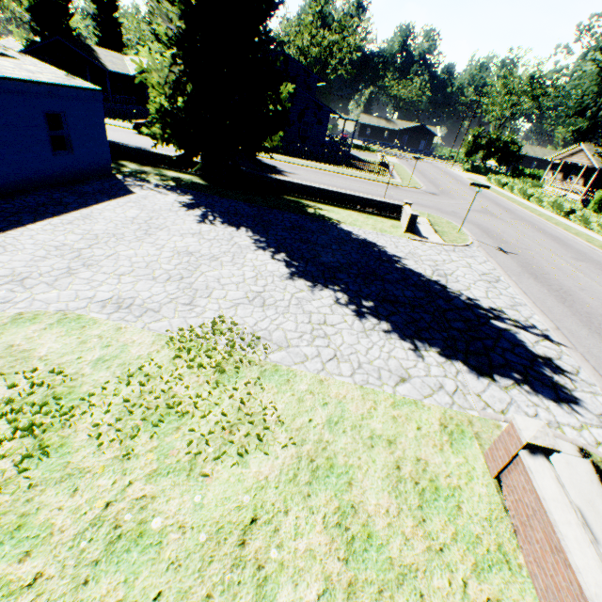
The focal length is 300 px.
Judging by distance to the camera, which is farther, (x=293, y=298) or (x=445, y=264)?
(x=445, y=264)

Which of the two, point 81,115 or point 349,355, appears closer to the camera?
point 349,355

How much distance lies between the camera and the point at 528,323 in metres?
8.75

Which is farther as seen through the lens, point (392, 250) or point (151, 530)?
point (392, 250)

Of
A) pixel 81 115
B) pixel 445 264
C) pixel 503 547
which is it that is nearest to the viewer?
pixel 503 547

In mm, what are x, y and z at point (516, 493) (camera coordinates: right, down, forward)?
(2863, 2551, 3992)

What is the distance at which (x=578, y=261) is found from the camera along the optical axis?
15555 mm

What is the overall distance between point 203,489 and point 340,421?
7.22ft

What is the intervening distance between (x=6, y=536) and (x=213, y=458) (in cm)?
208

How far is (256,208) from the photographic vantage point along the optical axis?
14023 millimetres

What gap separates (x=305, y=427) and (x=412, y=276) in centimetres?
741

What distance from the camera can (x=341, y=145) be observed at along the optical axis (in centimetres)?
4412

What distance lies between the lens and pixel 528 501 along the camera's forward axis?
12.4 ft

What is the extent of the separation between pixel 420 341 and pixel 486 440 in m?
2.56

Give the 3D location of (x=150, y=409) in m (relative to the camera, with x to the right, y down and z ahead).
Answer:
(-2.25, 1.62, 4.49)

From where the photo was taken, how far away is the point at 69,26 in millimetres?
42281

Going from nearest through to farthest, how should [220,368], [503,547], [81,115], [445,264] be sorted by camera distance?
[503,547], [220,368], [445,264], [81,115]

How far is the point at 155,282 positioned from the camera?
7379 mm

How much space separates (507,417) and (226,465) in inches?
195

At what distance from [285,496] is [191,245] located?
25.7ft

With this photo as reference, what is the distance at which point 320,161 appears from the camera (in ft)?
99.7

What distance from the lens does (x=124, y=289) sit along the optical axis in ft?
22.7

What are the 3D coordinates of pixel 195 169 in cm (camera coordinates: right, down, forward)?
(-615, -763, 1750)
